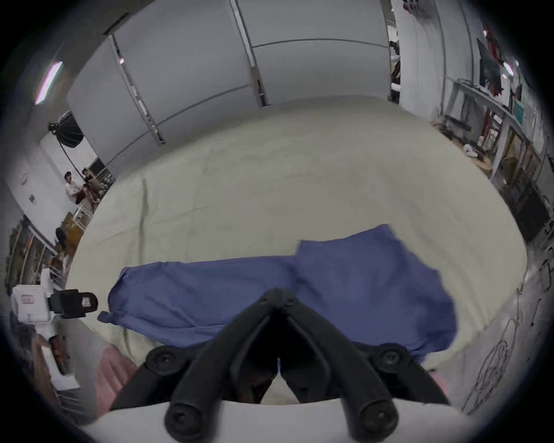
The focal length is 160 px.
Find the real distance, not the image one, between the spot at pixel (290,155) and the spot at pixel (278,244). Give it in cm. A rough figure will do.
25 cm
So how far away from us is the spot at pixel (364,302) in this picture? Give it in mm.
181 mm
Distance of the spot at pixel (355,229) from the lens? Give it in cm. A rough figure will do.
25 cm
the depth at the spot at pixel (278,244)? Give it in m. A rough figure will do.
0.26 m
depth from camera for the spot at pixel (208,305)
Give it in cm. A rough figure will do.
23 cm
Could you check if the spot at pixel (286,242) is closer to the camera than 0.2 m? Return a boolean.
false
